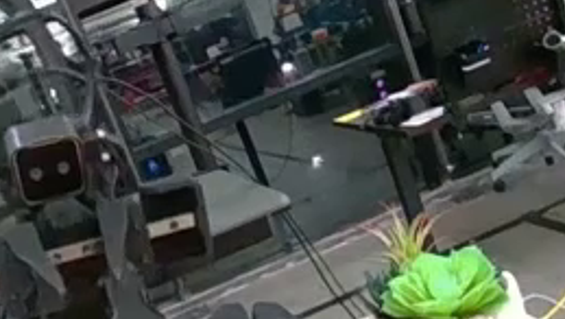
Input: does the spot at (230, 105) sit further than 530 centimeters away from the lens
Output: No
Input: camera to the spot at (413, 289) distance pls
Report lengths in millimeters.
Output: 628 millimeters
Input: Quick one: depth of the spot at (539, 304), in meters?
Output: 2.776 meters
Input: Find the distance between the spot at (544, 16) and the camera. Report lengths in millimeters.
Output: 2696 millimeters
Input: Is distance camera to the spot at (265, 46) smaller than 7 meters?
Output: Yes
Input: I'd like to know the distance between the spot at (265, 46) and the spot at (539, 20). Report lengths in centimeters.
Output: 143.5 centimeters
